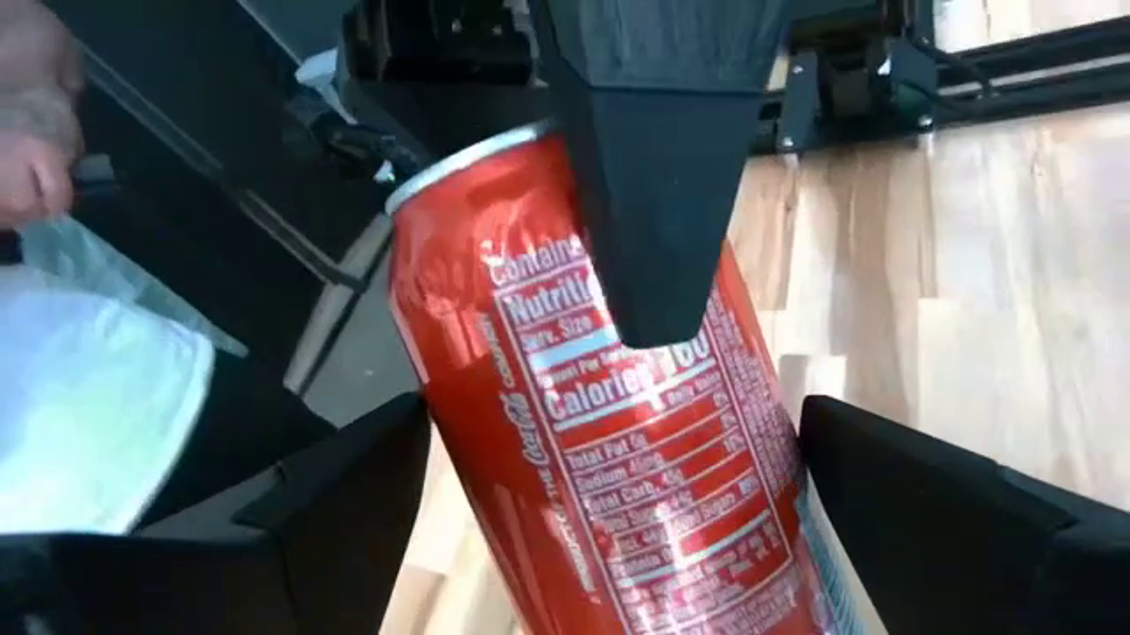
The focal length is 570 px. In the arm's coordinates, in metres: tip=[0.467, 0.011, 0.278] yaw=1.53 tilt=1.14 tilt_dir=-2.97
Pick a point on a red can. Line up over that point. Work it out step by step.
Red can: at (622, 447)
Spot straight below the gripper: (631, 414)
Offset right in the picture ≈ 0.004 m
Offset up in the picture ≈ -0.015 m
Picture right, in the arm's axes = (cos(yaw), sin(yaw)) = (cos(1.53), sin(1.53)) = (0.041, 0.999)
Picture up, in the arm's axes = (-sin(yaw), cos(yaw)) = (-0.999, 0.041)
Move = offset right × picture right + offset up × picture up = 0.004 × (0.041, 0.999) + (-0.015) × (-0.999, 0.041) = (0.015, 0.003) m
Target = tip + move = (0.467, 0.011) + (0.015, 0.003) = (0.482, 0.014) m
Distance to move = √(0.015² + 0.003²) = 0.015 m
Lined up before moving (within 0.02 m)? 0.015 < 0.02, so yes
